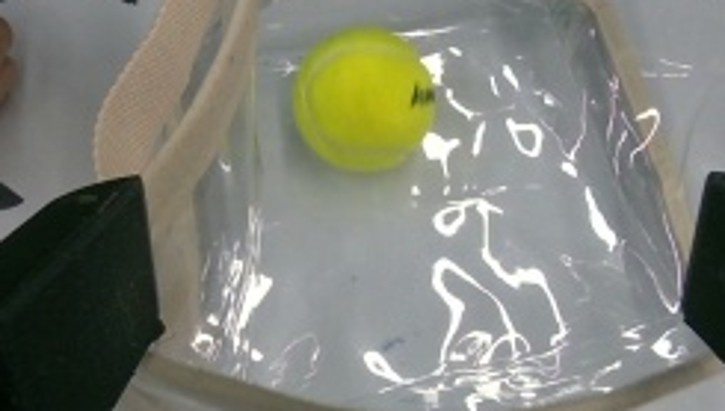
What's the as-the-crow-flies distance from the spot at (596, 276) to the tennis ball at (365, 99)?
A: 9.5 cm
B: 14.7 cm

B

Tell me the depth offset from the tennis ball at (365, 99) to the spot at (664, 28).
A: 14.3 cm
B: 7.3 cm

B

Quick sanity check: the spot at (596, 276) more than 60 cm out from the camera?
A: No
B: Yes

A

how far away is the spot at (534, 63) from the camera in this shot
A: 24.8 cm
B: 17.2 cm
C: 12.0 cm
D: 35.6 cm

D

depth of the spot at (474, 329)
A: 65.1 cm
B: 282.3 cm
C: 135.5 cm
D: 31.2 cm

D

depth of the spot at (652, 359)
A: 111.9 cm
B: 30.8 cm
C: 16.2 cm
D: 58.7 cm

B

